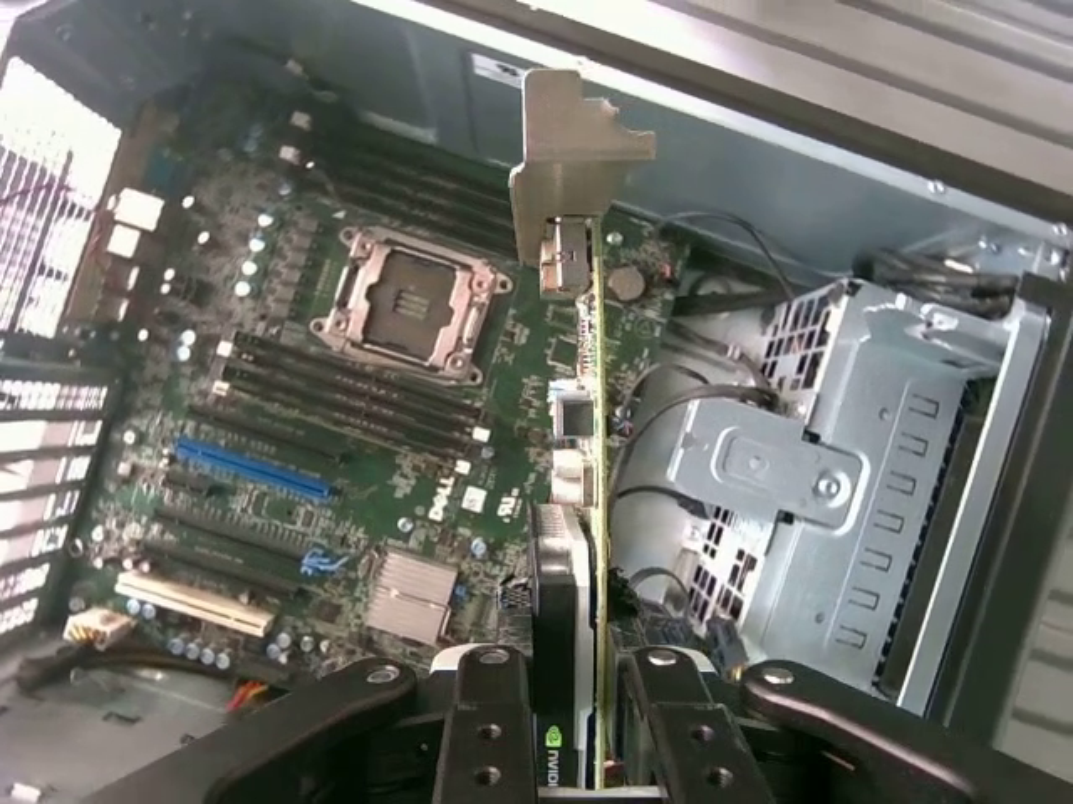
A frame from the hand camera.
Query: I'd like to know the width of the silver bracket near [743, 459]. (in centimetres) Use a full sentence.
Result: The physical width of the silver bracket near [743, 459] comes out to 5 cm.
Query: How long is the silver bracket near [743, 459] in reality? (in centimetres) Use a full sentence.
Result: A ruler laid along the silver bracket near [743, 459] would read about 9 cm.
